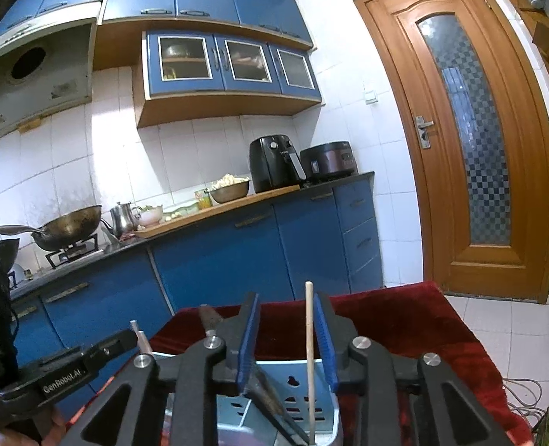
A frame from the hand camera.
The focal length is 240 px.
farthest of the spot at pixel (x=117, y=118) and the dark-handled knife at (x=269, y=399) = spot at pixel (x=117, y=118)
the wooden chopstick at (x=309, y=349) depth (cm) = 15
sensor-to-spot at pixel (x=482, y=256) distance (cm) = 91
